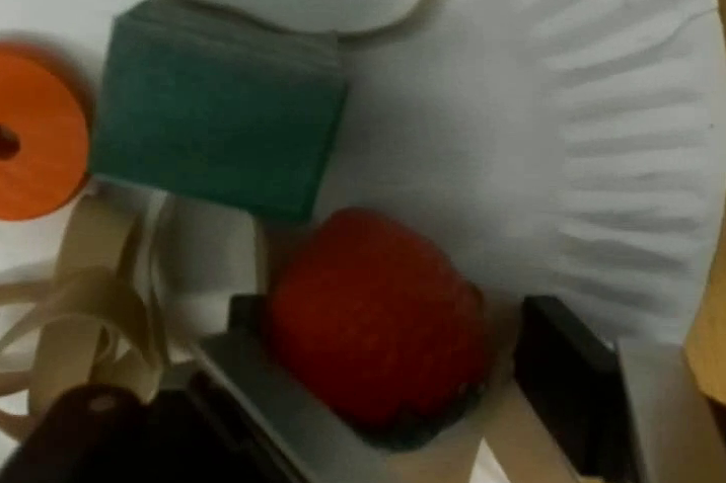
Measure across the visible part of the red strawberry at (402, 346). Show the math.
Real size ≈ 4.3 cm
Edges: (296, 250), (466, 403)
Apparent size = sqrt((466 - 296)^2 + (403 - 250)^2) = 229 px
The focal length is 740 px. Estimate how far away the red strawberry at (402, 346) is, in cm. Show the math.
Depth = focal length * real size / apparent size = 740 * 4.3 / 229 = 13.9 cm
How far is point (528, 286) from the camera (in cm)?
17.1
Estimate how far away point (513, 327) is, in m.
0.175
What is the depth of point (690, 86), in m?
0.146
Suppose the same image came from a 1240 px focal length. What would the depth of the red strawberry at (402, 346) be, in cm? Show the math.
Depth = focal length * real size / apparent size = 1240 * 4.3 / 229 = 23.3 cm
